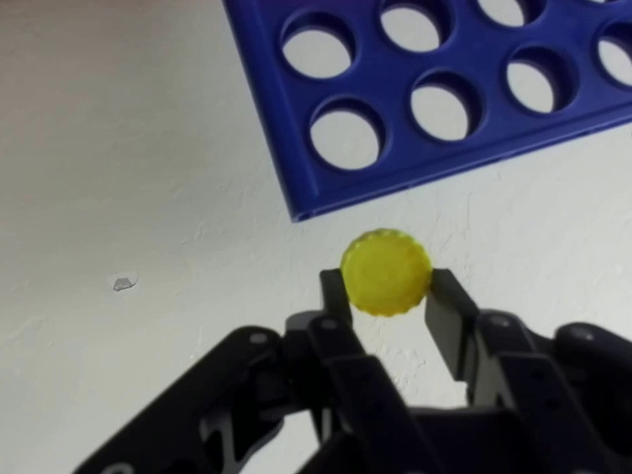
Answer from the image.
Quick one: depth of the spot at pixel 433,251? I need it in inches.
15.7
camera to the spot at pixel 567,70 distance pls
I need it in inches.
6.7
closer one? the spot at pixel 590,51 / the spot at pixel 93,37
spot at pixel 590,51
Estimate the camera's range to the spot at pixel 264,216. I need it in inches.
14.6
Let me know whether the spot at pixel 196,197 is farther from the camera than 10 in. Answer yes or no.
yes
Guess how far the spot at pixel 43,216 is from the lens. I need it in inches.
13.1
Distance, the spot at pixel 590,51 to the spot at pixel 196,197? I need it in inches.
10.5
